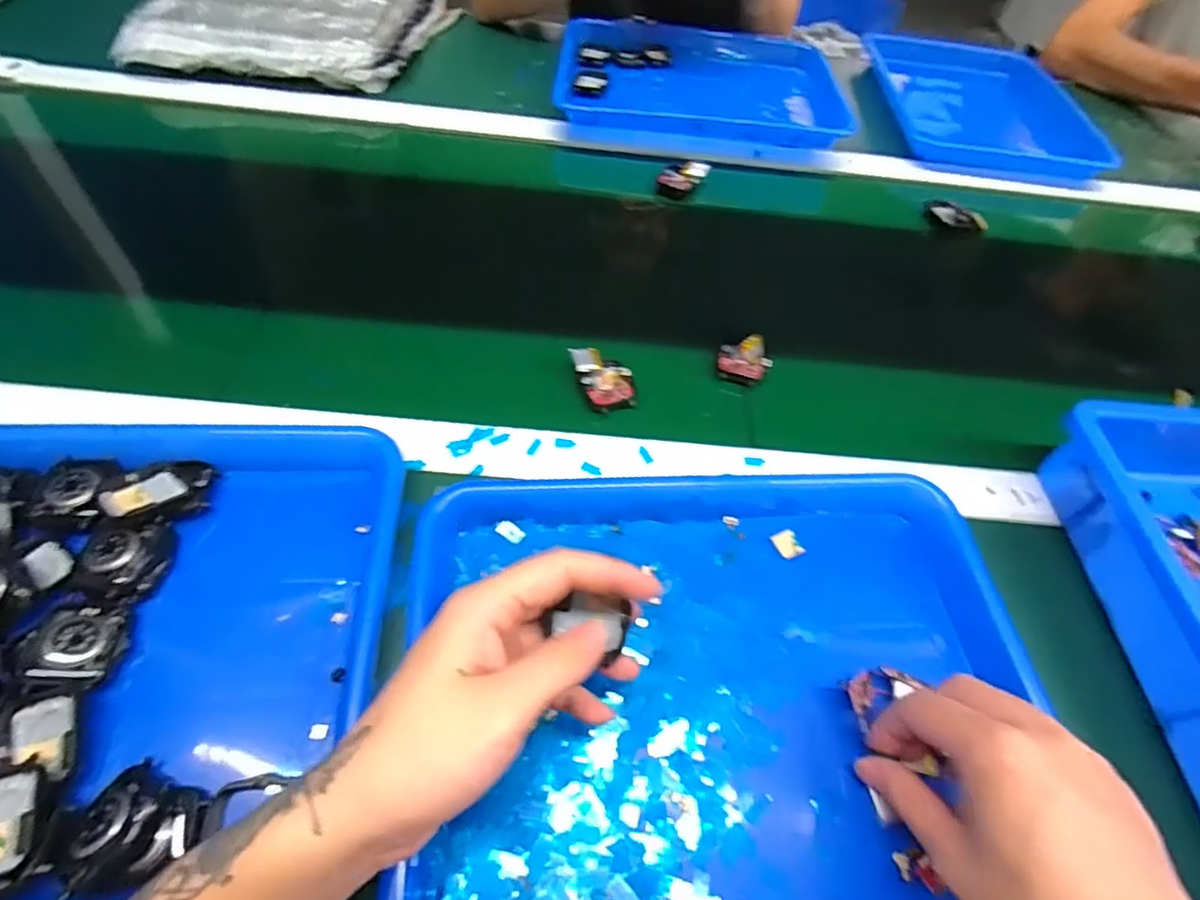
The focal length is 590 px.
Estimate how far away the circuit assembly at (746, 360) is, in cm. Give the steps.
Opposite edges: (715, 361), (772, 361)
Physical span ≈ 4.5 cm
Span in pixels = 772 - 715 = 57 px
Distance = focal length · physical span / span in pixels = 590 · 4.5 / 57 = 46.6 cm
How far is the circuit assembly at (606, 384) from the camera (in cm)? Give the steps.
Opposite edges: (575, 378), (633, 378)
Physical span ≈ 4.4 cm
Span in pixels = 633 - 575 = 58 px
Distance = focal length · physical span / span in pixels = 590 · 4.4 / 58 = 44.8 cm
